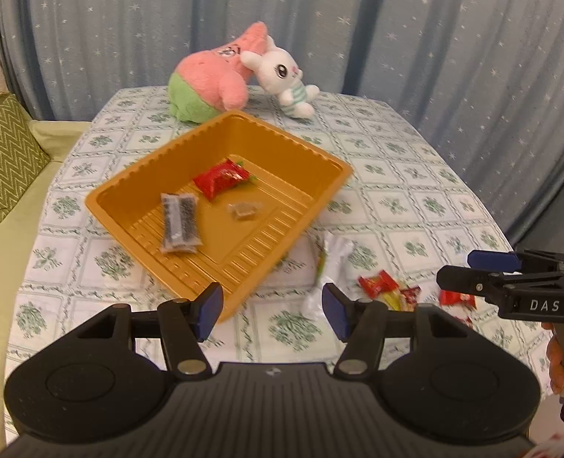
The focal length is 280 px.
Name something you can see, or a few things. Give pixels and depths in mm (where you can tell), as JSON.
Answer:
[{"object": "pink star plush", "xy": [210, 80], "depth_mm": 416}, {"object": "red packet", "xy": [221, 180], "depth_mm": 357}, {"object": "silver wrapper", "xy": [334, 254], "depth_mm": 315}, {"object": "dark seed bar", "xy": [180, 220], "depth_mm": 306}, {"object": "orange tray", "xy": [310, 154], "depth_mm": 372}, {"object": "zigzag cushion", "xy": [7, 150]}]

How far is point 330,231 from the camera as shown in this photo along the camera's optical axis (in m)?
0.366

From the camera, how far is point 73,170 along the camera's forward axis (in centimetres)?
35.2

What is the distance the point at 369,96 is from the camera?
795 mm

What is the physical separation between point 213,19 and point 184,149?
0.635 meters

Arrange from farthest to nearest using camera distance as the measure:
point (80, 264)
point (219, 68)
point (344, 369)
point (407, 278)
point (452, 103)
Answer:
1. point (452, 103)
2. point (219, 68)
3. point (407, 278)
4. point (80, 264)
5. point (344, 369)

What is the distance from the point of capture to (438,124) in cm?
82.7

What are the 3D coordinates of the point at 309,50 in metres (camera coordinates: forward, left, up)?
(0.655, -0.081, 0.502)

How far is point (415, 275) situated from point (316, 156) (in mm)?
212

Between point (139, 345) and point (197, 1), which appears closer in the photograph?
point (139, 345)

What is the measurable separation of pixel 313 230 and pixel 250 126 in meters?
0.184

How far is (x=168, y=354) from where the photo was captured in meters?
0.065

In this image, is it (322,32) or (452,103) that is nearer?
(322,32)

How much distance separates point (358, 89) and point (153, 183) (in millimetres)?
735

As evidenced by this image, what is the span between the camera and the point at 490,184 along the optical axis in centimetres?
101.3

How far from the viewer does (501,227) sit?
105.9 centimetres

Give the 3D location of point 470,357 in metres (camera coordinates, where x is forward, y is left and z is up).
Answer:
(0.055, -0.051, -0.035)

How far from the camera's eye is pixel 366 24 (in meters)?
0.622
